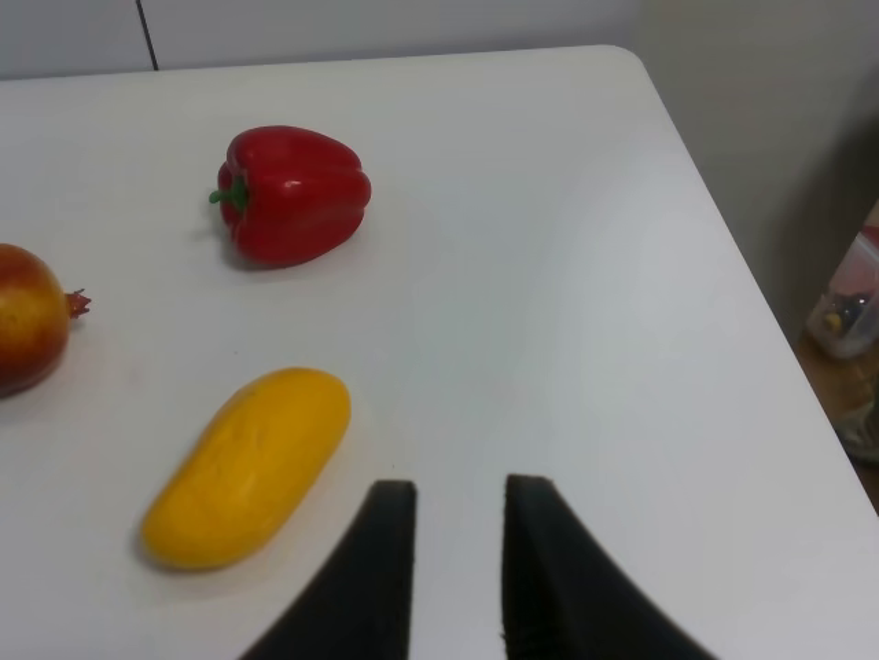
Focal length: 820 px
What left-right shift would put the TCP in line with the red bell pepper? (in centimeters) Approximately 8.6 cm left.
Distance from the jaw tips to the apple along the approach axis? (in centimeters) About 30.2 cm along the axis.
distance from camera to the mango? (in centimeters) 38.4 cm.
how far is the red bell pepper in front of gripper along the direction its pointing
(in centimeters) 38.1 cm ahead.
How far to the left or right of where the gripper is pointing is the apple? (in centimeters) Probably 21.4 cm left.
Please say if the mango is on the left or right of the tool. Hmm, left.
